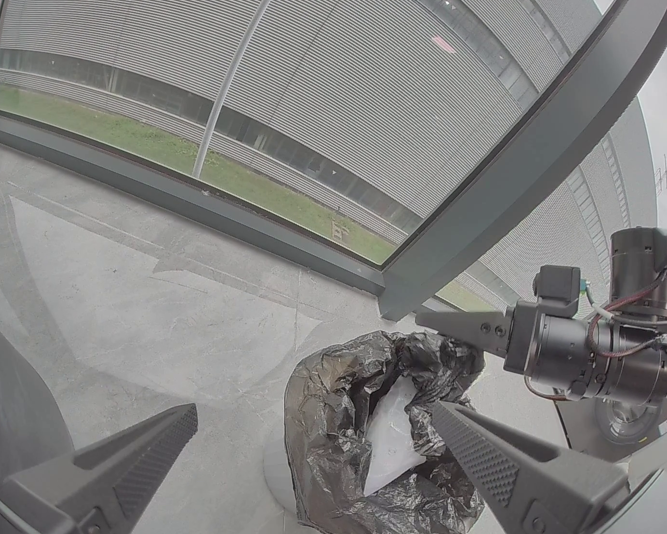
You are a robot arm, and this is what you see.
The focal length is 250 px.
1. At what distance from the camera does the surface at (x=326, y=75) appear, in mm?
427 mm.
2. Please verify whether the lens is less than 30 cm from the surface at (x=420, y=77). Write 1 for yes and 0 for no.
0
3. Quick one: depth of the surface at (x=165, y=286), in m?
0.402 m.
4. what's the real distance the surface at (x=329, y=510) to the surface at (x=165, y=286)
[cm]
43.5 cm.
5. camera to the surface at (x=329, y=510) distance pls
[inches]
5.3 in.
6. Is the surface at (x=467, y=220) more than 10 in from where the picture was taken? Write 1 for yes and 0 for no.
1
